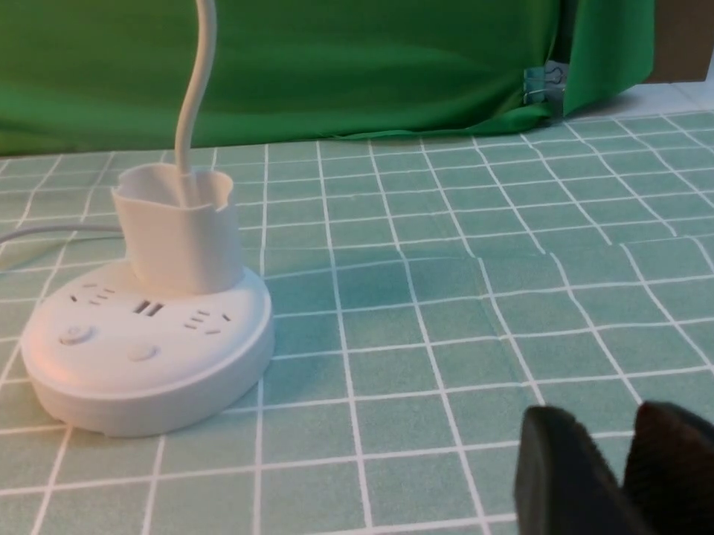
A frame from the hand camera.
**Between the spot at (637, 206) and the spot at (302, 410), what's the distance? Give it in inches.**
Roughly 11.9 in.

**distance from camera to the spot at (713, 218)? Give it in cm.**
Roughly 47.7 cm.

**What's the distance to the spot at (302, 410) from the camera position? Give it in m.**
Roughly 0.342 m.

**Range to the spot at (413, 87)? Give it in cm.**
Roughly 61.5 cm.

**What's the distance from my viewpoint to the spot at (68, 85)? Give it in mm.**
Roughly 611 mm.

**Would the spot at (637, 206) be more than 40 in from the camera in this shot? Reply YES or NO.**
NO.

